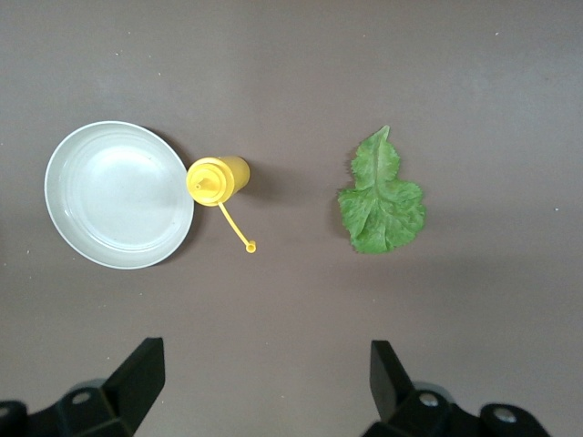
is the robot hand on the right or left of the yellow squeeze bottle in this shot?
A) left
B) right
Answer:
B
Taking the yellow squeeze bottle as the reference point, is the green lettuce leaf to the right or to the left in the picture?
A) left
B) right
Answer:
B
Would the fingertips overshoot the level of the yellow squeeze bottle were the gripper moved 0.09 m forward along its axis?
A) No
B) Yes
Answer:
A
